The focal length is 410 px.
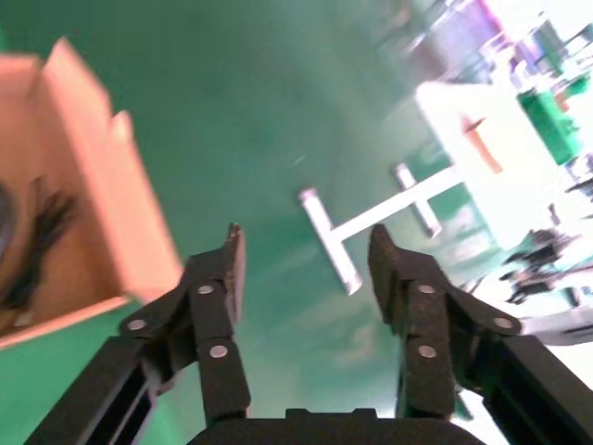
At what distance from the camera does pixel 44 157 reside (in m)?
0.401

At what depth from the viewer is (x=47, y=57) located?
465mm

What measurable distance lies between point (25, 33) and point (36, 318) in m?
0.338

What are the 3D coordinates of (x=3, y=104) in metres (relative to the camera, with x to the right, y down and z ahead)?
(-0.295, -0.119, 0.392)

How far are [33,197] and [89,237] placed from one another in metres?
0.063

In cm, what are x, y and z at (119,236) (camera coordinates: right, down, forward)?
(-17.1, 1.4, 38.3)

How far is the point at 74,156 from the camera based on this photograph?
1.271ft

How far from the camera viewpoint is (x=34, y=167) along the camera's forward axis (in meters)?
0.390

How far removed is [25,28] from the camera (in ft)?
1.511

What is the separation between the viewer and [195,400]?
401mm

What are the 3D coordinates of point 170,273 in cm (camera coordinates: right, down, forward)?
(-13.8, 5.6, 43.7)

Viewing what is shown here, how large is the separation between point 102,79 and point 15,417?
390 millimetres

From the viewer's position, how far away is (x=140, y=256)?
40.2 centimetres

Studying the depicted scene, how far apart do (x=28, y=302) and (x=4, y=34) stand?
312 mm

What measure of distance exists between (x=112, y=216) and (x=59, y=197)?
62mm

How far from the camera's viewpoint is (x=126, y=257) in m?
0.380

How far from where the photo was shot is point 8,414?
0.993 ft
